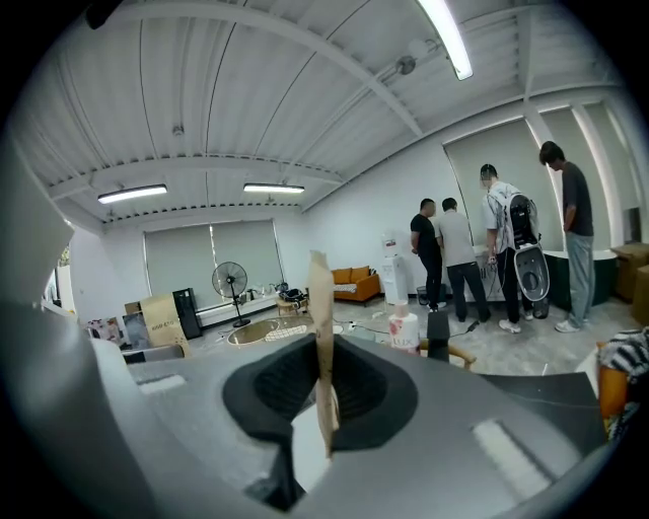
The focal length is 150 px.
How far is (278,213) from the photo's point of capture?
4.597m

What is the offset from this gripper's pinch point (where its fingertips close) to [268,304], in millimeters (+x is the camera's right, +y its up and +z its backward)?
(-1597, -1210, -3878)

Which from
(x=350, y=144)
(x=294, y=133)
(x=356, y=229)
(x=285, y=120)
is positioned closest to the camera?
(x=285, y=120)

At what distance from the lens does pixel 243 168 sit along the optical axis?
81.37 inches

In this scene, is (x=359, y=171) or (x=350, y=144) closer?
(x=350, y=144)

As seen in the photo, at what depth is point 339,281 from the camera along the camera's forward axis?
12.674 ft

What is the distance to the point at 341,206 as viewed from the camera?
12.449ft

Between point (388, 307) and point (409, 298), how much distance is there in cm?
52.1

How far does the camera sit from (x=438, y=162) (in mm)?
1991

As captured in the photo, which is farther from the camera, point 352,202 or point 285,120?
point 352,202

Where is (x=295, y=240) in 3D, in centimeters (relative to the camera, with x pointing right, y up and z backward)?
(-99.5, 58.8, -487.2)

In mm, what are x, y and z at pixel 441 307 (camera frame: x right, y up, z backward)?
(1777, -753, -1981)

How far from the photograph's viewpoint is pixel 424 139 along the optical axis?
2.035m

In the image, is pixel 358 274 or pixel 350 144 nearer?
pixel 350 144

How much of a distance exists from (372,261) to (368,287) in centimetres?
63.4

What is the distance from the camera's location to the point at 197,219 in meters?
3.197

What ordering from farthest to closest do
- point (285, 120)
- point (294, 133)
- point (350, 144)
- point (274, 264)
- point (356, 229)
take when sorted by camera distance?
point (274, 264) > point (356, 229) > point (350, 144) > point (294, 133) > point (285, 120)

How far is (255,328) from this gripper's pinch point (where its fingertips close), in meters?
2.026

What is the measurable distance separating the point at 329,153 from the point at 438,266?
2.654 m

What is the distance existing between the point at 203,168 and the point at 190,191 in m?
1.133

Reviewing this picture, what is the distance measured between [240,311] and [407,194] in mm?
4584

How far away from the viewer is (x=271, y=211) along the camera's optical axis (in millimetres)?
4435

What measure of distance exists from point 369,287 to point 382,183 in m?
2.143

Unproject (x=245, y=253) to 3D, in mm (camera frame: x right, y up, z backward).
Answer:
(-2250, 139, -3997)

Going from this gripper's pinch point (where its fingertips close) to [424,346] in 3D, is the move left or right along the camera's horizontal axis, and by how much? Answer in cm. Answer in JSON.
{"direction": "right", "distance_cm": 41.5}

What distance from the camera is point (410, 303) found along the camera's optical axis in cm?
251.1

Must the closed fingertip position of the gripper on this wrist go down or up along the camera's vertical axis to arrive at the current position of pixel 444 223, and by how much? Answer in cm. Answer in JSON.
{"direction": "up", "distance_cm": 49.1}
